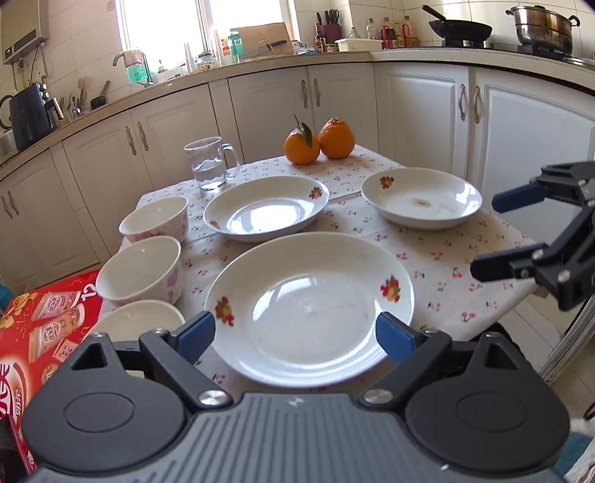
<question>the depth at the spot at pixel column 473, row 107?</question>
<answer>31.0 inches.</answer>
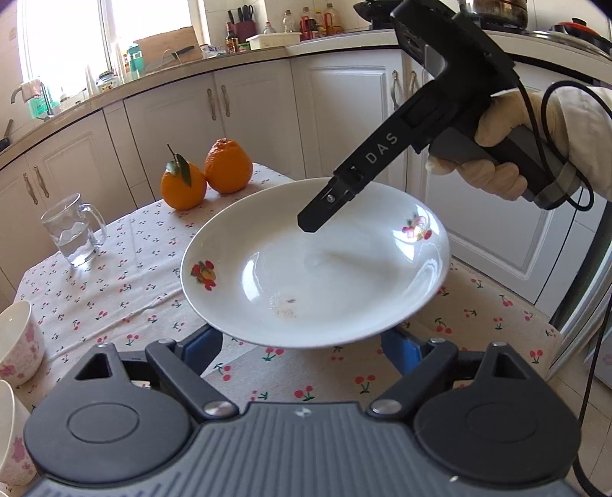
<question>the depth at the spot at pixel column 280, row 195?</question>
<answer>9.2 inches.</answer>
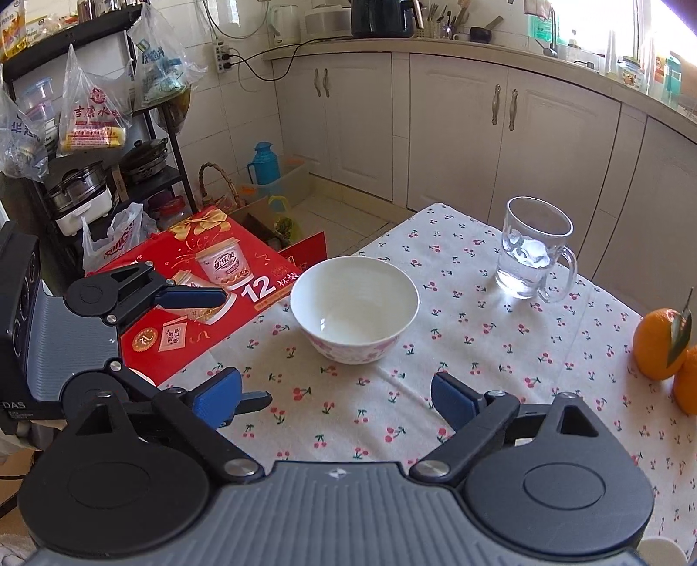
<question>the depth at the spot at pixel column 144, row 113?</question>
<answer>42.9 inches.</answer>
